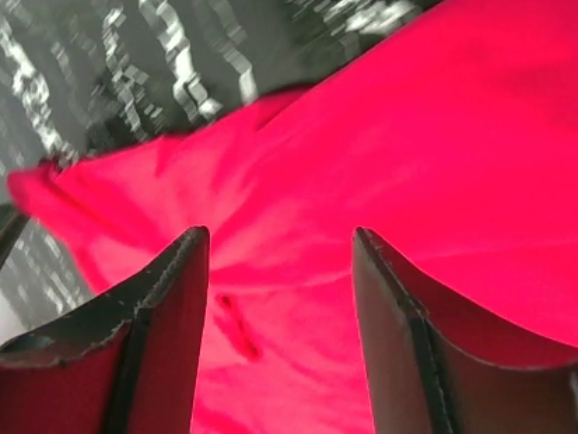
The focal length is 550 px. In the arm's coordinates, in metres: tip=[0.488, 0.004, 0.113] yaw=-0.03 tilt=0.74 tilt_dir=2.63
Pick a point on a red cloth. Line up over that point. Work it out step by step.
Red cloth: at (529, 140)
Where the gripper would land: (427, 123)
Offset right in the picture ~ 0.036 m
Offset up in the picture ~ 0.002 m
Picture right, in the arm's axes = (cos(yaw), sin(yaw)) = (cos(-0.03), sin(-0.03)) = (1.000, -0.030)
Picture up, in the arm's axes = (-sin(yaw), cos(yaw)) = (0.030, 1.000)
Move = offset right * picture right + offset up * picture up = 0.036 * (1.000, -0.030) + 0.002 * (0.030, 1.000) = (0.036, 0.001) m
Target = tip + move = (0.488, 0.004) + (0.036, 0.001) = (0.524, 0.005) m
Length of the move = sqrt(0.036**2 + 0.001**2) = 0.036 m
Lined up to begin with (within 0.02 m)? 0.036 >= 0.02, so no
